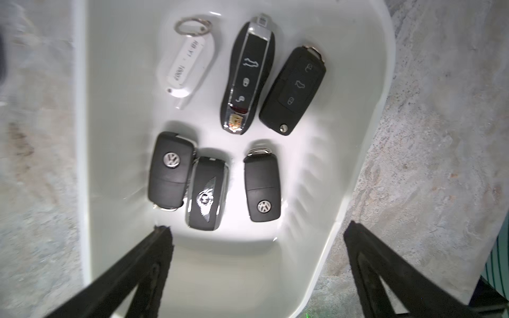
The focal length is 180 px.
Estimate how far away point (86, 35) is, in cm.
8.7
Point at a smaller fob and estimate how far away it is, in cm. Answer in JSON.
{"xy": [174, 154], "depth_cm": 15.4}
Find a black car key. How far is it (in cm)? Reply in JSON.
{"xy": [295, 85], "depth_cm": 14.7}
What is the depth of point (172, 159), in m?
0.155
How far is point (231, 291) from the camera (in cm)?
16.6
